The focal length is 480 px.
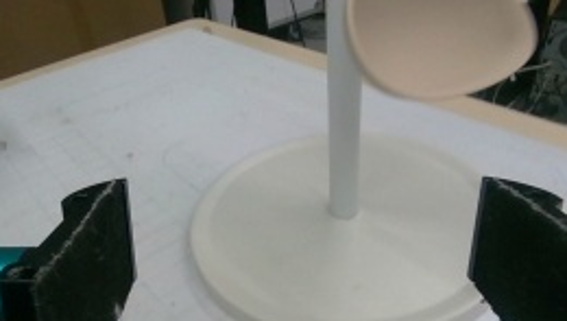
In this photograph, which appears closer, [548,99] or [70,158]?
[70,158]

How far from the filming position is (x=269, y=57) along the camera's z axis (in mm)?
608

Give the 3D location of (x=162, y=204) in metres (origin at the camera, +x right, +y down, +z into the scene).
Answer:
(-0.094, 0.034, 0.359)

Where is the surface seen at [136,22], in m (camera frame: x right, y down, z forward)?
(-0.624, -0.578, 1.999)

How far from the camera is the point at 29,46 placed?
1770 mm

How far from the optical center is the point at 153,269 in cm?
29.8

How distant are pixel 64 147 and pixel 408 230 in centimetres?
33.8

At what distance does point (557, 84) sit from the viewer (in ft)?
5.249

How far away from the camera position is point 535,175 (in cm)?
35.4

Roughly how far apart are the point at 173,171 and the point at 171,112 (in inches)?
4.75

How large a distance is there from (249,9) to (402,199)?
1.342 m

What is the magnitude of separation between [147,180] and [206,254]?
0.127 meters

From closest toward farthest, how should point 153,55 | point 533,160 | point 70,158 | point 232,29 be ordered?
1. point 533,160
2. point 70,158
3. point 153,55
4. point 232,29

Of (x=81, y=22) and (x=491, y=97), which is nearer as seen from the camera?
(x=491, y=97)

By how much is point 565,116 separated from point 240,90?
1479mm

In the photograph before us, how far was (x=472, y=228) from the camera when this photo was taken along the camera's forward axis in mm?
294

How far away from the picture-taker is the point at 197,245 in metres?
0.298

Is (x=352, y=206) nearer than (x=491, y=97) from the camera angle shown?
Yes

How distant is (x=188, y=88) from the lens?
54.7 centimetres

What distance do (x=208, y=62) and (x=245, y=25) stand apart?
1023 millimetres

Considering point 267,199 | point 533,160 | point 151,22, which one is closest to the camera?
point 267,199

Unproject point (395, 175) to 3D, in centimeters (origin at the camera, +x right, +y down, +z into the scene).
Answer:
(7.9, 1.1, 34.4)

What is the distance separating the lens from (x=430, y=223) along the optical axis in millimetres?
300
